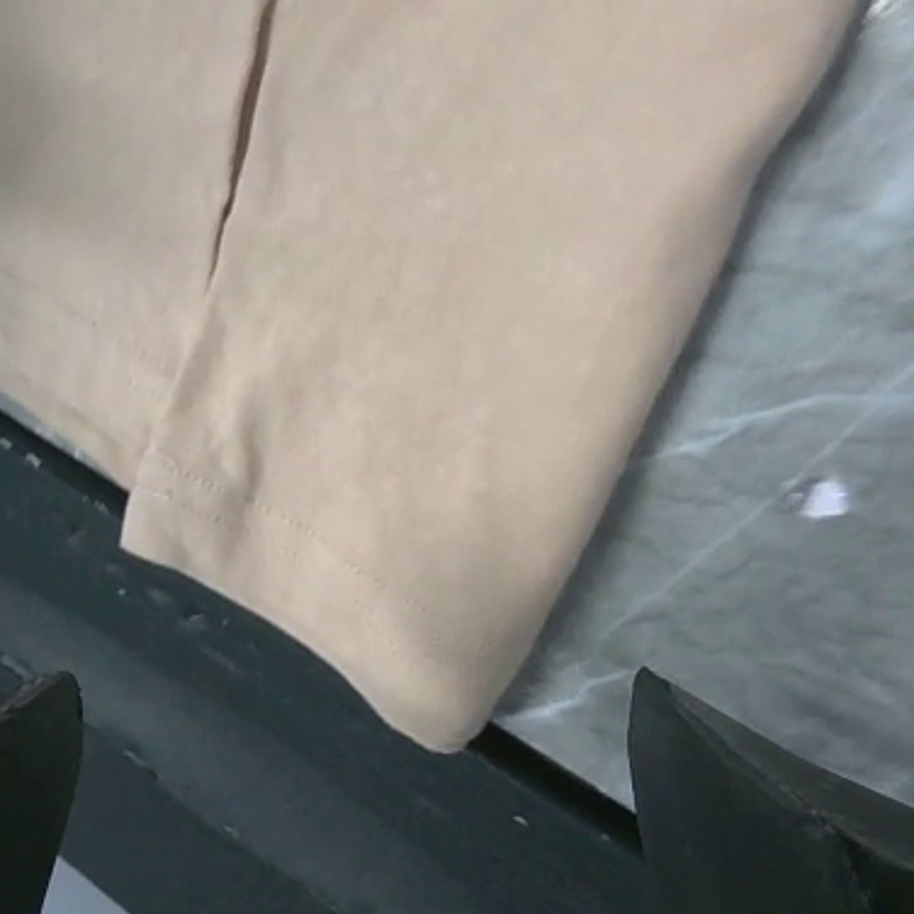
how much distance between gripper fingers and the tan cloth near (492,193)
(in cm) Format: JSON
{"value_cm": 9.4}
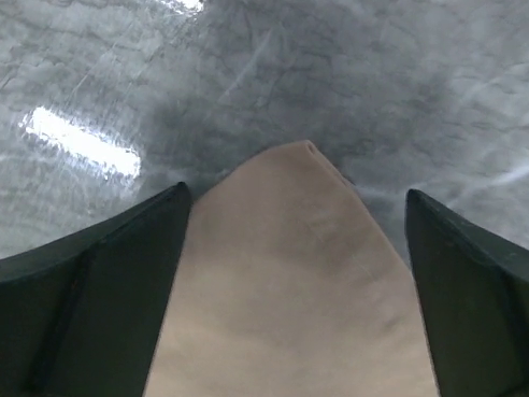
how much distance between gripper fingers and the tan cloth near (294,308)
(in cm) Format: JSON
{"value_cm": 5.7}
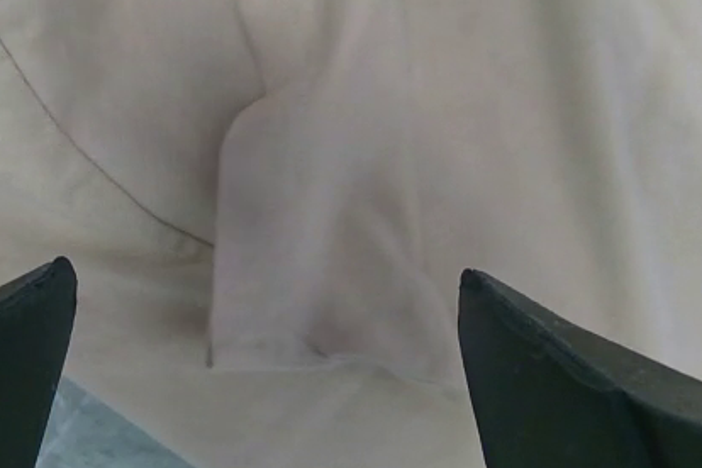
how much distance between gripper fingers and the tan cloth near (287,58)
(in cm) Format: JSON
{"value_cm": 9.4}
